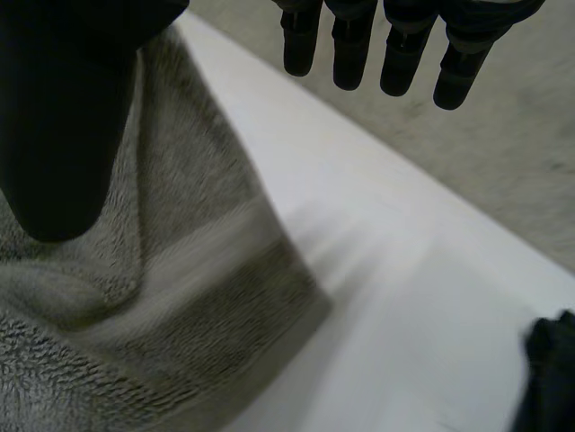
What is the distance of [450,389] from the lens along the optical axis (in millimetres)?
242

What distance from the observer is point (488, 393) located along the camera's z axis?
25.2cm

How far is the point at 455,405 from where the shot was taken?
0.233 meters

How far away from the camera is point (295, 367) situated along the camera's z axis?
213 mm

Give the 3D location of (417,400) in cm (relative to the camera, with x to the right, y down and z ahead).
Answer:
(8.5, 12.0, 22.5)

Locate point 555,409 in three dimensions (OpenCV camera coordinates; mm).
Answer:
(190, 138, 246)

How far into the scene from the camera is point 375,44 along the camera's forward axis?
1.727 feet

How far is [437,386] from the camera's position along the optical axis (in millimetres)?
239

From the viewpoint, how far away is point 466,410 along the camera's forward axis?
23.4cm

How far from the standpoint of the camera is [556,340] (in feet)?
0.990

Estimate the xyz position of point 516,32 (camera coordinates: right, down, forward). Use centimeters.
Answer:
(28.7, -22.2, 43.3)

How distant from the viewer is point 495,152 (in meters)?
0.505
